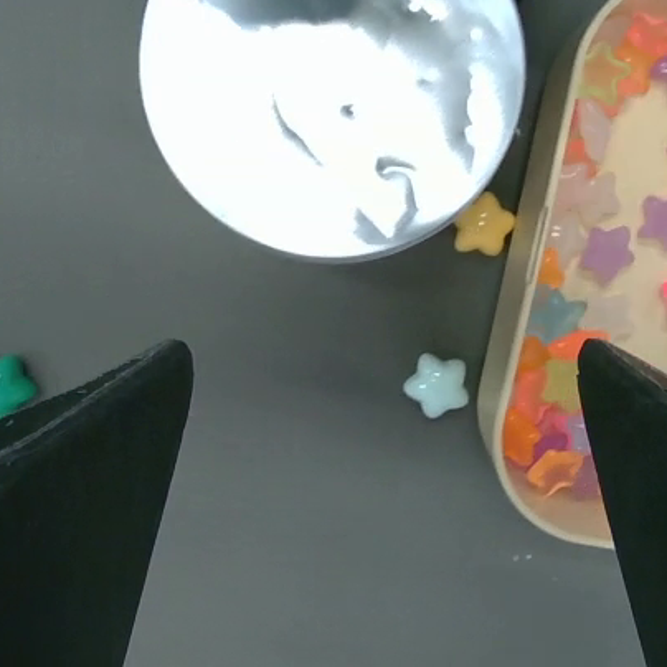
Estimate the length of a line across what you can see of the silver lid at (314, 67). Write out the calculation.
Physical size ≈ 8.5 cm
Edge pixels: (141, 67), (524, 67)
Size in the image = 524 - 141 = 383 px
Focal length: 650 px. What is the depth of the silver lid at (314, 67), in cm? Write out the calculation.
Distance from the camera = focal length * physical size / size in the image = 650 * 8.5 / 383 = 14.4 cm
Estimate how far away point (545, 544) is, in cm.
25.8
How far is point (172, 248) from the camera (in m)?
0.238
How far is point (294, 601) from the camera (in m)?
0.255
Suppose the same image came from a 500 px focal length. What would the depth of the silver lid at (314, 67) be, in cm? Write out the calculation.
Distance from the camera = focal length * physical size / size in the image = 500 * 8.5 / 383 = 11.1 cm
